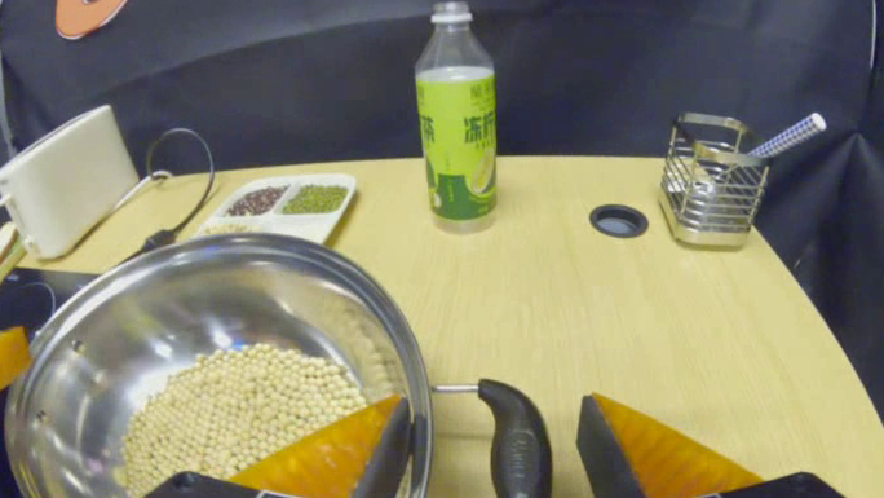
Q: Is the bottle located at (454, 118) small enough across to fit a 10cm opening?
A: yes
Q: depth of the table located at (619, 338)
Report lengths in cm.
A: approx. 26cm
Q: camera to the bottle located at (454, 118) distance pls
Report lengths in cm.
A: approx. 30cm
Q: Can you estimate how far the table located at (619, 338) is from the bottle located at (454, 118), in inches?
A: approx. 9in
